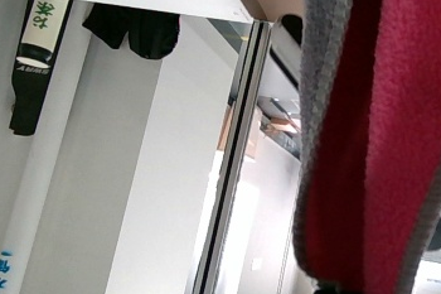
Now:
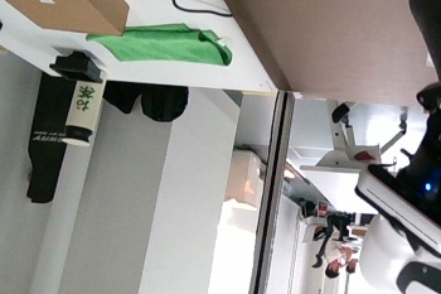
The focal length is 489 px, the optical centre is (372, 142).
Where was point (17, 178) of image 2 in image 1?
[0, 109]
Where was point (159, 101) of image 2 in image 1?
[147, 37]
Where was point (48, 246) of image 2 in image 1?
[28, 180]
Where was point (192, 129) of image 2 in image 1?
[184, 71]
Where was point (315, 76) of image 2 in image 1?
[291, 3]
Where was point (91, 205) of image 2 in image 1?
[75, 141]
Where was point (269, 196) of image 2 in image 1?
[235, 133]
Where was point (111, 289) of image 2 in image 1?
[92, 227]
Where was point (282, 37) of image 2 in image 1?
out of view
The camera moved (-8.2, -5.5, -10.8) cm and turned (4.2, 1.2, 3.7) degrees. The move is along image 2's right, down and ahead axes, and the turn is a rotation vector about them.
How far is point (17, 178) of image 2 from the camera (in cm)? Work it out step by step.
Match in image 1: (0, 109)
Lens distortion: too large to triangulate
Depth ≈ 237.4 cm
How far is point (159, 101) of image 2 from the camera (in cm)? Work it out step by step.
Match in image 1: (147, 37)
Lens distortion: small
Corrected for the turn = (147, 37) rotated by (-4.2, -1.2, -3.7) degrees = (132, 88)
Parallax in x = 132 - 159 = -27 px
Pixels from centre = 132 - 372 = -240 px
Depth = (focal length × move right - pixels from centre × move ahead) / parallax = (489 × (-8.2) - (-240) × (-10.8)) / (-27) = (-4009.8 - 2592) / (-27) = -6601.8 / (-27) = 244.5 cm
